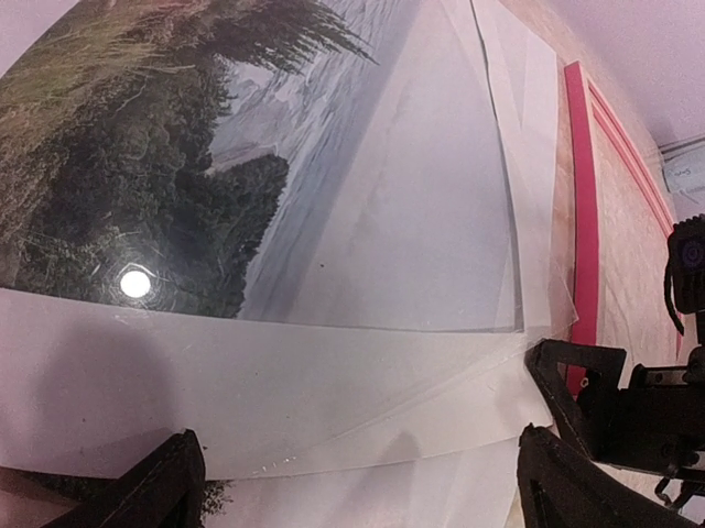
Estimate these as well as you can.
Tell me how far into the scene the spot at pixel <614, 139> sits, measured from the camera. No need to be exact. The camera is 37 centimeters from the spot at pixel <614, 139>.
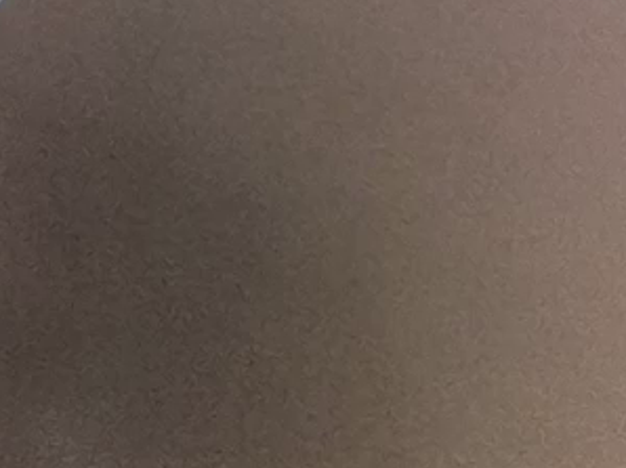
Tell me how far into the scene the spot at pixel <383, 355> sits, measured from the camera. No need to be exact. The camera is 24 centimeters from the spot at pixel <383, 355>.
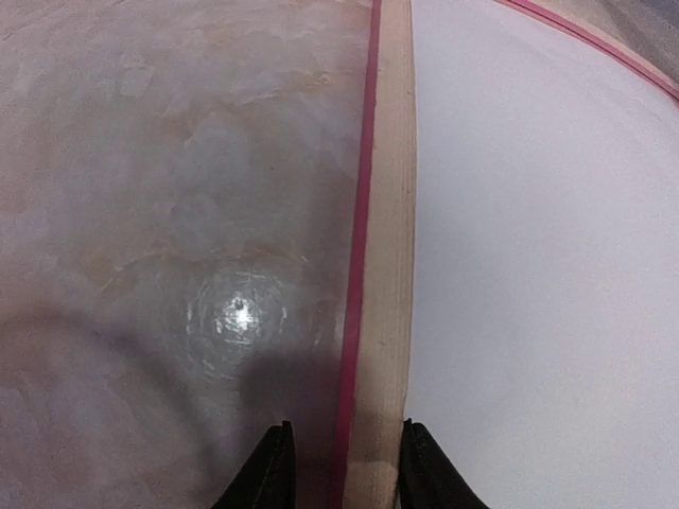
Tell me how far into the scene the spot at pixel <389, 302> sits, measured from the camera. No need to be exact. The camera is 11 centimeters from the spot at pixel <389, 302>.
